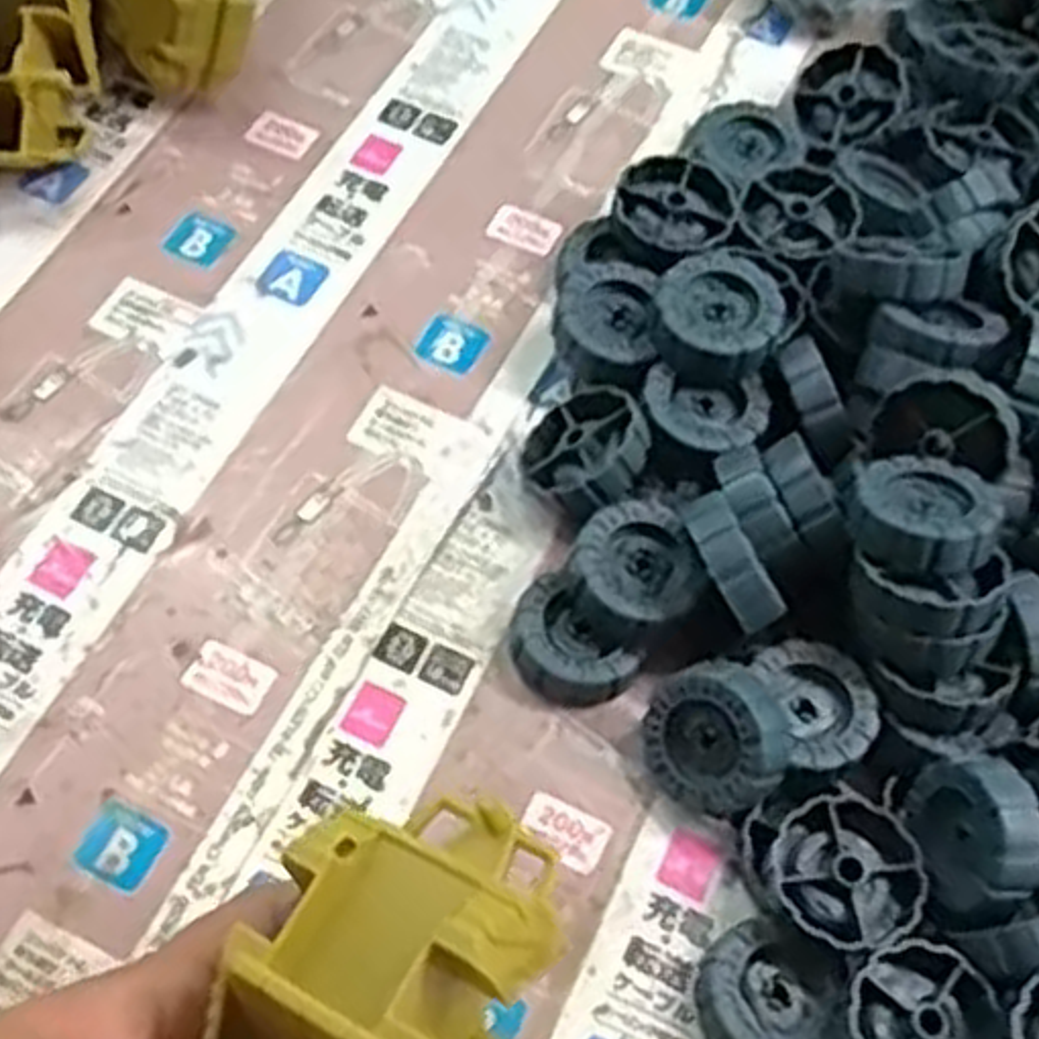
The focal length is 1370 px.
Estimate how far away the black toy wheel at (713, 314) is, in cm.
41.2
